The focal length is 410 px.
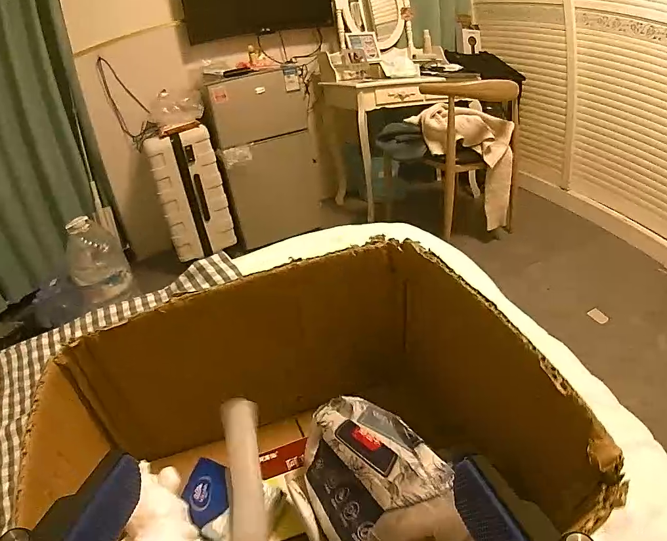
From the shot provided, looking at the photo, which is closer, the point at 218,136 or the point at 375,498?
the point at 375,498

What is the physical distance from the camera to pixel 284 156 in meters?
1.739

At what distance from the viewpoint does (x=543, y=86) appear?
6.307 feet

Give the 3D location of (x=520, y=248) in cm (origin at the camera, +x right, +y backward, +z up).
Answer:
(85.3, -172.9, 12.9)

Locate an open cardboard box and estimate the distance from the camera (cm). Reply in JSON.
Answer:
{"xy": [299, 321], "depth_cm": 29.8}

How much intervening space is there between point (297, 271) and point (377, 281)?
0.214 feet

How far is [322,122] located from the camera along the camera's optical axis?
80.05 inches

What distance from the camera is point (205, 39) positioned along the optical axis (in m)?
1.653

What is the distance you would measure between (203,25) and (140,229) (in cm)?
109.5

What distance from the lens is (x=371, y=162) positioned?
6.291ft

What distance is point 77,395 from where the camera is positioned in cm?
22.9

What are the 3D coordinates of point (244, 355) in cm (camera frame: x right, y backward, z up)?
(-6.6, -29.0, -6.2)

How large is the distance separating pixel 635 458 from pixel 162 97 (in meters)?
1.923

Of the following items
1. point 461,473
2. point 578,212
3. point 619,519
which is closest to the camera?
point 461,473

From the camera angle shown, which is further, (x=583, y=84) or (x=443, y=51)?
(x=443, y=51)

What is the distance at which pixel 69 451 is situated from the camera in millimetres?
193

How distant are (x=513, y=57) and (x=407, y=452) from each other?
2515mm

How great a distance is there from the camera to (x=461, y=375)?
280mm

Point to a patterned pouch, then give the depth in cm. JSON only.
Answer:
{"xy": [364, 472], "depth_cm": 20.3}
